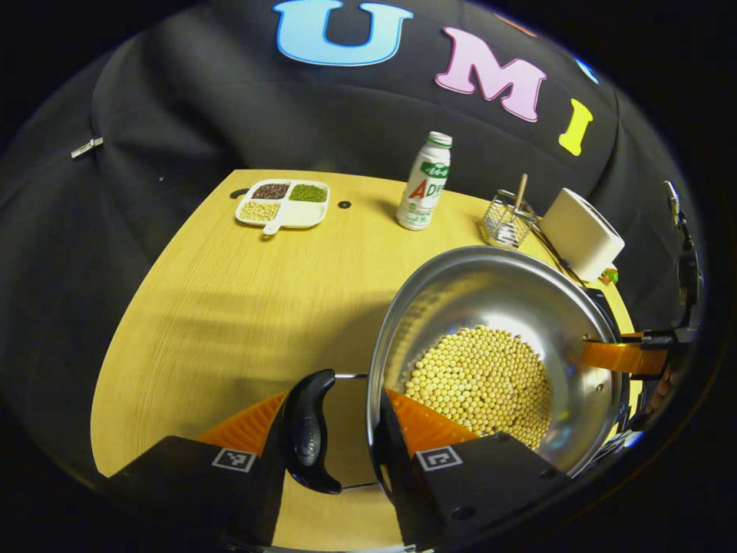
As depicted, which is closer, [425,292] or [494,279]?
[425,292]

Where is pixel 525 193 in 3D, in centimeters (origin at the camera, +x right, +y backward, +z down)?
(55.3, -68.0, -31.9)

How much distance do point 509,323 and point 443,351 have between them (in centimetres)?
9.5

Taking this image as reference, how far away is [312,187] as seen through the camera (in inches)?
18.25

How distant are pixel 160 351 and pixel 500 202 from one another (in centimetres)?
65.5

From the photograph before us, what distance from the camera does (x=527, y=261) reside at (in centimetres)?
21.1

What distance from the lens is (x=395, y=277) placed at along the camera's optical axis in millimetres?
355

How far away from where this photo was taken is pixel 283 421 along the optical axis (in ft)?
0.30

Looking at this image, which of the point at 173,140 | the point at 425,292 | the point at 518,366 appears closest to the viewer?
the point at 425,292

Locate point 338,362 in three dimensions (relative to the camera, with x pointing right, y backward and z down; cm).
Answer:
(-3.0, -24.7, 10.4)

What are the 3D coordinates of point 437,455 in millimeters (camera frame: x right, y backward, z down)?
(27, -61, 68)

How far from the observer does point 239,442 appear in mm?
65

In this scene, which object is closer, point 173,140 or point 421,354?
point 421,354

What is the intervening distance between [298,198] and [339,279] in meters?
0.21

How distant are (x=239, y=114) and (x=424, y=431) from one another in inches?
27.09

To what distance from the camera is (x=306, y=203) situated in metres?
0.41

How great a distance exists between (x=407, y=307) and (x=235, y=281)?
0.24 meters

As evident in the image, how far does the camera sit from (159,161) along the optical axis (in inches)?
16.16

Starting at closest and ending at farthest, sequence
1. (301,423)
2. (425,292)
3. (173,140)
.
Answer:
(301,423)
(425,292)
(173,140)

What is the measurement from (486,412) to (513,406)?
3.7cm

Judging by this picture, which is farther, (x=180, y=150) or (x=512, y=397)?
(x=180, y=150)

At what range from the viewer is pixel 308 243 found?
36.7 cm

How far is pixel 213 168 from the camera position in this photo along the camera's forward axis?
0.50 meters
